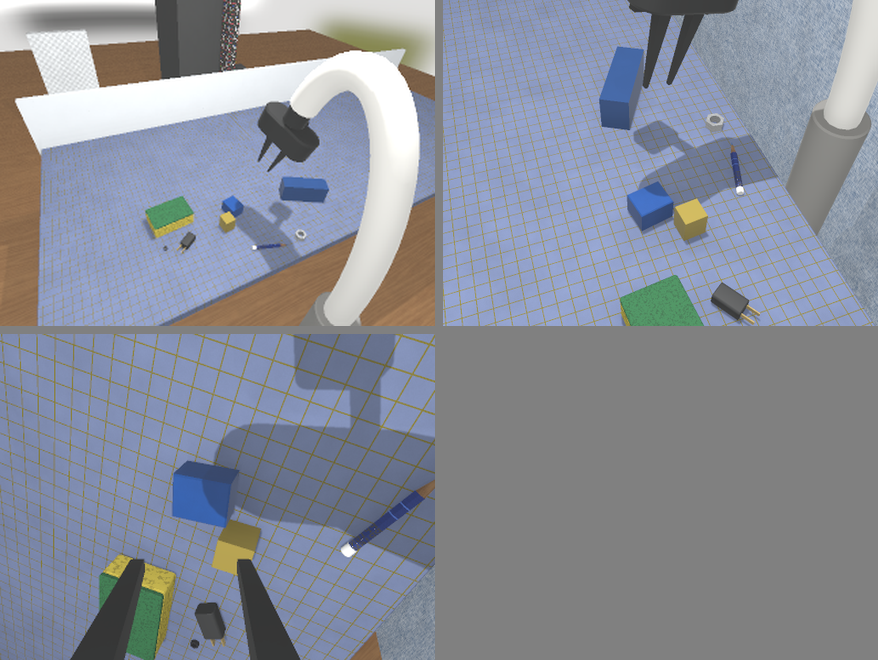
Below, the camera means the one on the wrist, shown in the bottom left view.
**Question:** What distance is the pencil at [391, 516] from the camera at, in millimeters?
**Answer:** 243 mm

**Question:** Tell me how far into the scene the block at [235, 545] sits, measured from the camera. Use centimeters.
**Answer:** 25.5 cm

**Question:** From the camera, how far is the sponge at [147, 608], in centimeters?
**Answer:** 31.1 cm

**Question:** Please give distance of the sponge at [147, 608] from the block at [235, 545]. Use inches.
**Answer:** 5.0 in

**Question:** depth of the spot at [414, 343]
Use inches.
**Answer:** 8.1 in

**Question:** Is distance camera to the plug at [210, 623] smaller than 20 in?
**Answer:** Yep

